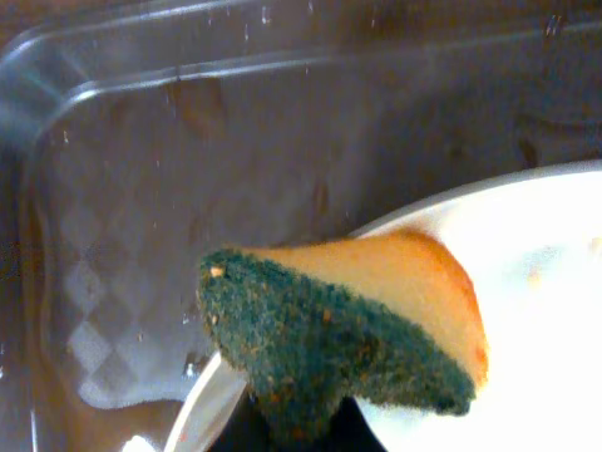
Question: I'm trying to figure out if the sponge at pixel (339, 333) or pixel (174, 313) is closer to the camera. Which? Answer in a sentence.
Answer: The nearer to the camera, of the sponge at pixel (339, 333) and pixel (174, 313), is the sponge at pixel (339, 333).

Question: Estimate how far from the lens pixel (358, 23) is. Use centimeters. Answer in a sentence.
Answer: From the viewpoint of this photo, pixel (358, 23) is 8.8cm away.

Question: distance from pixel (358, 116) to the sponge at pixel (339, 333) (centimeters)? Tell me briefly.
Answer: Straight-line distance, pixel (358, 116) to the sponge at pixel (339, 333): 4.9cm.

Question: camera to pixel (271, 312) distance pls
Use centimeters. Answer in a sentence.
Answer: In camera coordinates, pixel (271, 312) has a depth of 6.5cm.

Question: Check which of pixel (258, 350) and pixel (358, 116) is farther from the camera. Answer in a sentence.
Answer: Between pixel (358, 116) and pixel (258, 350), the one that lies farther from the camera is pixel (358, 116).

